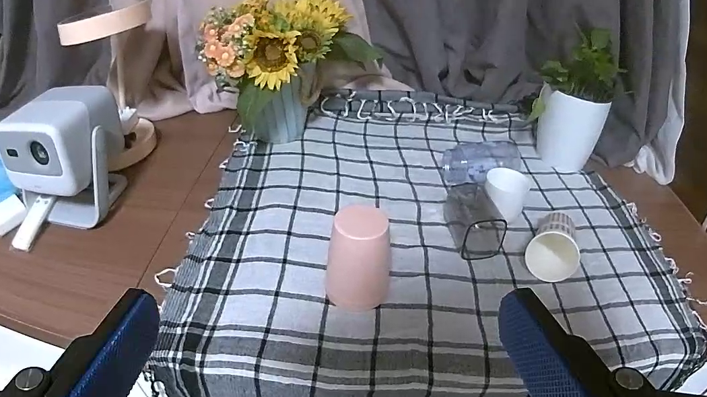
What's the depth of the pink cup @ (357,259) in this frame?
Answer:
42 centimetres.
Estimate the pink cup @ (357,259)'s real width, not how big it looks in the image.
Answer:
6 centimetres.
Need to know the nearer one: the white cup @ (507,186) or the checked cloth.
Answer:
The checked cloth.
